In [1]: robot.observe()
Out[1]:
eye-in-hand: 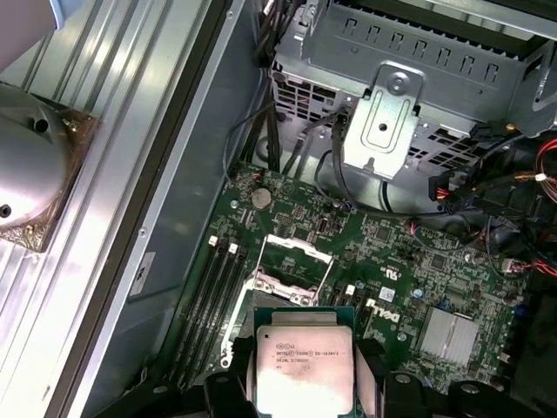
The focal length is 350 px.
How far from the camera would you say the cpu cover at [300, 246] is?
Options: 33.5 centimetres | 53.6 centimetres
33.5 centimetres

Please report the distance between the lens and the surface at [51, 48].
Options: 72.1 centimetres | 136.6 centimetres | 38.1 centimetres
38.1 centimetres

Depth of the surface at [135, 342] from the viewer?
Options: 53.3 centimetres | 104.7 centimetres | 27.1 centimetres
27.1 centimetres

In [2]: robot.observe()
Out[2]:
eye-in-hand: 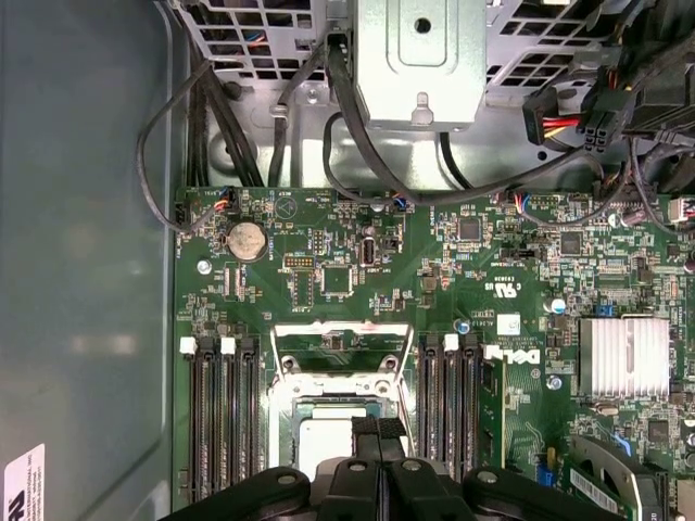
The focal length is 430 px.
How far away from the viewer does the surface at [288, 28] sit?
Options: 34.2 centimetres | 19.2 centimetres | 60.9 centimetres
19.2 centimetres

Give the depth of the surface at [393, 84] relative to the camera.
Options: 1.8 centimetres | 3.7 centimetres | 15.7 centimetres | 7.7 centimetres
15.7 centimetres

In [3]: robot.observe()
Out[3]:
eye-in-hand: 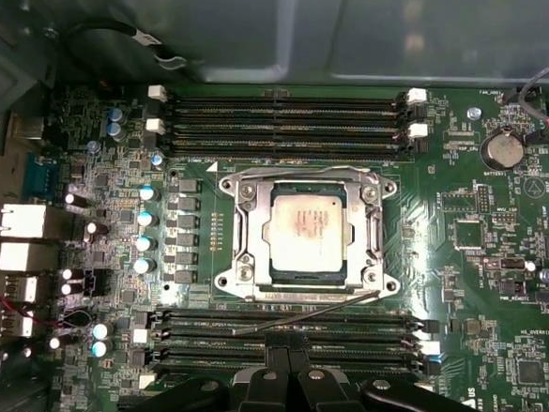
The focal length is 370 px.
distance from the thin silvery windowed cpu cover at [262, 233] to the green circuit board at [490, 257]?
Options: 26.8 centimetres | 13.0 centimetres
13.0 centimetres

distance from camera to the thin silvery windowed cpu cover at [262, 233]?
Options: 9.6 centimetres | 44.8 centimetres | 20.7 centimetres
20.7 centimetres

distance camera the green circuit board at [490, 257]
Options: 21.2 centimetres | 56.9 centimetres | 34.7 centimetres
21.2 centimetres

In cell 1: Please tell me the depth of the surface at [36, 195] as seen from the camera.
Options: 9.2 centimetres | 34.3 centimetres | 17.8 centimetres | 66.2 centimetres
34.3 centimetres

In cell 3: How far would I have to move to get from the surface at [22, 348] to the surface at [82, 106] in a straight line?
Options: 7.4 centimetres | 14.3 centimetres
14.3 centimetres

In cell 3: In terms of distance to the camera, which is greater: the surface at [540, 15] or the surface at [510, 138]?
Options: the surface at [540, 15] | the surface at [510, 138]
the surface at [510, 138]

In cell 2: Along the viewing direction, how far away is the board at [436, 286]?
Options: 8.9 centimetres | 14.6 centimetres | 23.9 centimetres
23.9 centimetres

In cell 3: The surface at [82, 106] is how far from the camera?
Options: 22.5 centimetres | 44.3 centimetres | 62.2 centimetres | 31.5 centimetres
22.5 centimetres

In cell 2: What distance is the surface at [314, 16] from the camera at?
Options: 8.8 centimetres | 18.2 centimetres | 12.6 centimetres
18.2 centimetres

